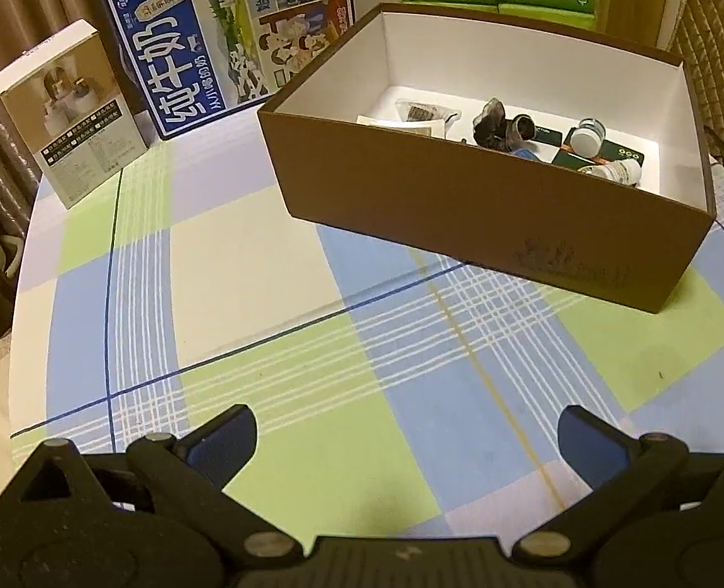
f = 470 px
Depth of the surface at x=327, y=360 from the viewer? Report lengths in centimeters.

about 35.3 cm

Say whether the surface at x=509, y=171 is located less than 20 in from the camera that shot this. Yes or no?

yes

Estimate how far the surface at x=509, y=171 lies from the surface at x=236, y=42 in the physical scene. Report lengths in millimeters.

about 393 mm

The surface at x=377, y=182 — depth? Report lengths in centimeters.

about 35.3 cm

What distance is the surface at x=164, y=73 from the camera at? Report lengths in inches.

about 19.2 in

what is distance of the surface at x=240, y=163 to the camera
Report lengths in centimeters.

about 50.6 cm

